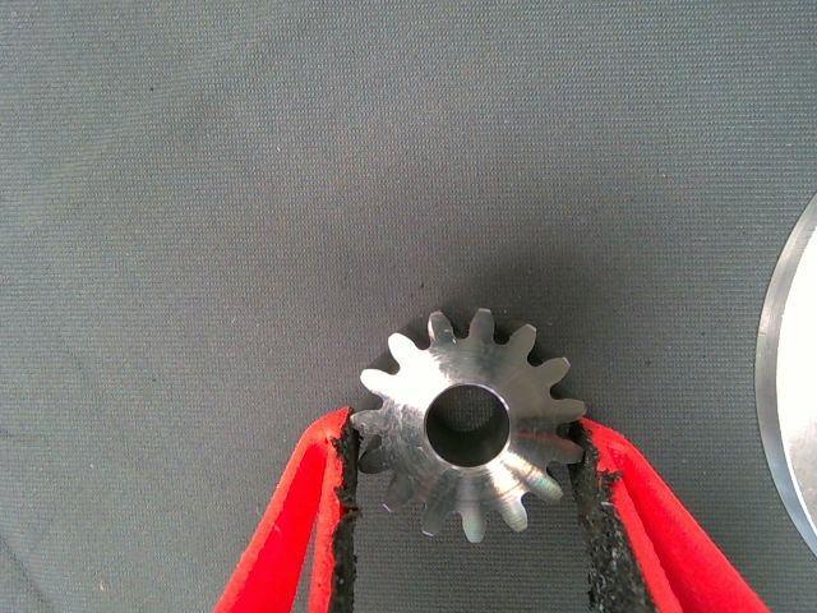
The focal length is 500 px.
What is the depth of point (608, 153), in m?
0.108
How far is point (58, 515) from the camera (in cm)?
11.8
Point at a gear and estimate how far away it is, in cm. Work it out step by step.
Position in the image: (466, 473)
Endpoints: (371, 442), (582, 403)
Span in pixels = √((582 - 371)² + (442 - 403)²) = 215 px
True span ≈ 4.1 cm
Distance from the camera = focal length × true span / span in pixels = 500 × 4.1 / 215 = 9.5 cm
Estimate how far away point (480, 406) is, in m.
0.097
